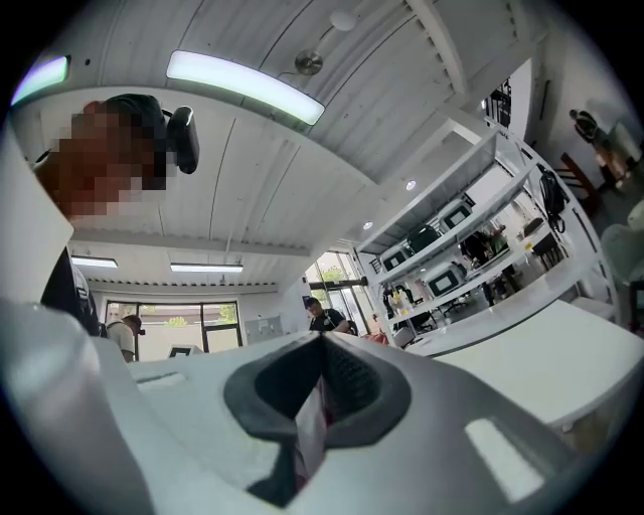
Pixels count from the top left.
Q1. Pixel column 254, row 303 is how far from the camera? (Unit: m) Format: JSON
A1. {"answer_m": 3.928}

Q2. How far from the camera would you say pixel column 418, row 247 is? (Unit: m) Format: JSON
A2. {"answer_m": 1.359}

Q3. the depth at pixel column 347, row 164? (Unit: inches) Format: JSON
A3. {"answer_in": 64.8}

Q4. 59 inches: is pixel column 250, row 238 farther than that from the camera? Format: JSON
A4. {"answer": true}

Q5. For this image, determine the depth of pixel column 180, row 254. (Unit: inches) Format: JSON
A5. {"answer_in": 85.8}

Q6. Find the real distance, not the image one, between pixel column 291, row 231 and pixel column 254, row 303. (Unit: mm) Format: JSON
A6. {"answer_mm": 2512}

